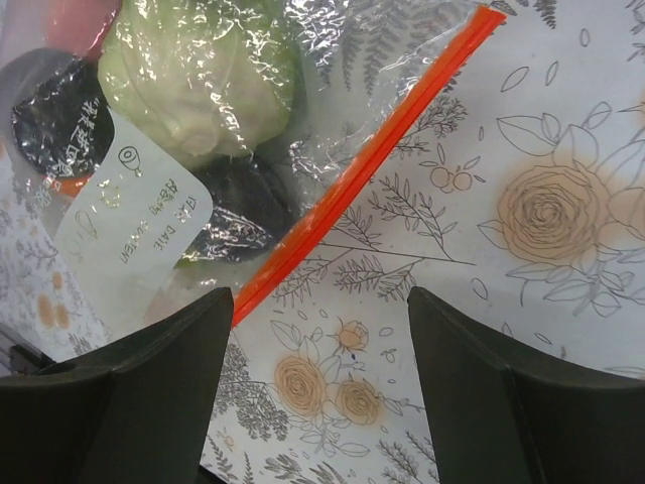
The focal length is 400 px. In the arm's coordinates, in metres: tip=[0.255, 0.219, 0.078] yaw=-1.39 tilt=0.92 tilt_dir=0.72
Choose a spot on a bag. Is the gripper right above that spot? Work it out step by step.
Bag: at (191, 140)
Spot straight below the gripper: (392, 271)
Offset right in the image ≈ -0.061 m
Offset up in the image ≈ 0.061 m
Image right, in the arm's axes = (cos(yaw), sin(yaw)) = (cos(-1.39), sin(-1.39)) = (0.180, -0.984)
Image up, in the arm's axes = (-sin(yaw), cos(yaw)) = (0.984, 0.180)
Move = offset right · image right + offset up · image up = -0.061 · (0.180, -0.984) + 0.061 · (0.984, 0.180) = (0.049, 0.071) m
Goal = tip + move = (0.255, 0.219) + (0.049, 0.071) = (0.304, 0.290) m
Distance to move = √(0.049² + 0.071²) = 0.086 m
Lined up (within 0.02 m)? 0.086 ≥ 0.02, so no
